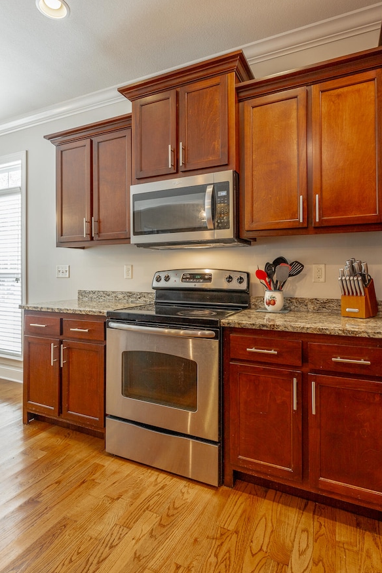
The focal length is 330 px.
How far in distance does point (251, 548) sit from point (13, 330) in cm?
319

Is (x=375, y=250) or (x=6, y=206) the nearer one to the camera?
(x=375, y=250)

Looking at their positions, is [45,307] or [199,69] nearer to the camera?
[199,69]

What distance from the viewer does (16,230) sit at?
11.8 ft

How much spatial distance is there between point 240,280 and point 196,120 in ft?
3.58

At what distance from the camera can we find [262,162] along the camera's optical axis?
201 cm

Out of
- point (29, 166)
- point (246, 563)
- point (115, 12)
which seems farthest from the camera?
point (29, 166)

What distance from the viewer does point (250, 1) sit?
77.3 inches

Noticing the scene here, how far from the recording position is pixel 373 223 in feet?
5.80

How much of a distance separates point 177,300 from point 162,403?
776 millimetres

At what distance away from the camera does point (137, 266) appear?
9.32ft

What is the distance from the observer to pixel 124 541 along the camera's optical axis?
1463 millimetres

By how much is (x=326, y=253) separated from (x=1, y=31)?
263 cm

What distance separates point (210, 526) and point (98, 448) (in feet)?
3.26

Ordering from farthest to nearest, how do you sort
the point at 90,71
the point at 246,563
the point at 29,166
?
the point at 29,166, the point at 90,71, the point at 246,563

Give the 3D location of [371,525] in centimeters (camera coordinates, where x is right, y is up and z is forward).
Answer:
(83, -111, 157)

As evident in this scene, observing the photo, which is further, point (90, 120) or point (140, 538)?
point (90, 120)

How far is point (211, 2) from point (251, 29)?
0.36 metres

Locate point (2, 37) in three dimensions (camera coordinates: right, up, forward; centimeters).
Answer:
(-130, 172, 225)

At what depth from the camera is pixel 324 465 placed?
1.62 meters

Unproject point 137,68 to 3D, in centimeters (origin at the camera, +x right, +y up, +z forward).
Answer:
(-43, 175, 264)

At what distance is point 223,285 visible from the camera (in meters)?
2.32

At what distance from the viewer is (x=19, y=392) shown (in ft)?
10.8
